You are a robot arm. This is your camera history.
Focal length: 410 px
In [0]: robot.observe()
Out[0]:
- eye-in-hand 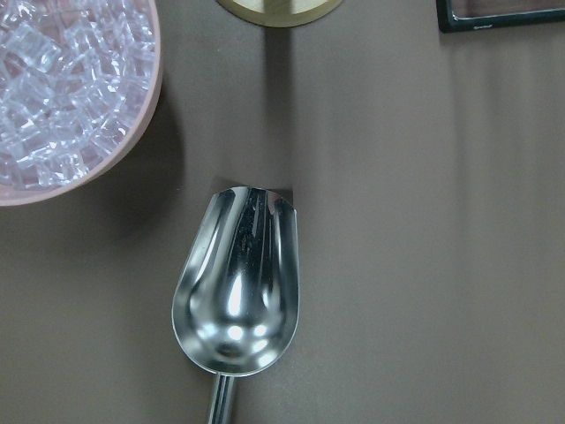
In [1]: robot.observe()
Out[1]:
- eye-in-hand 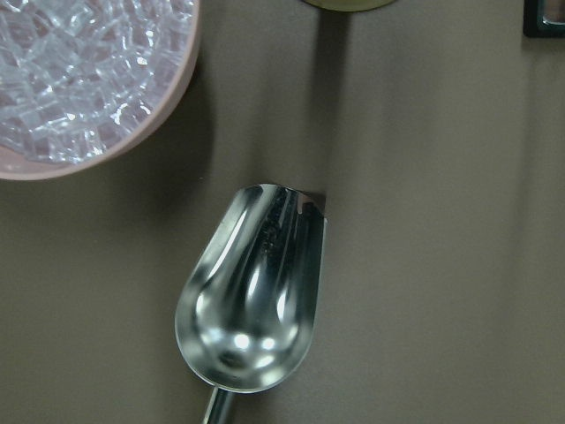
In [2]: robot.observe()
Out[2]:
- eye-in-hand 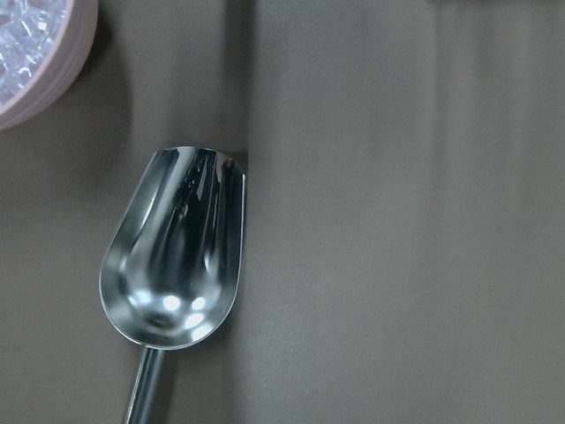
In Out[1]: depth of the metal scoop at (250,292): 0.297 m
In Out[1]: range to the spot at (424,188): 0.314 m
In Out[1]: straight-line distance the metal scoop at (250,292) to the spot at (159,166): 0.123 m
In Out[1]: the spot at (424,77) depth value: 0.309 m
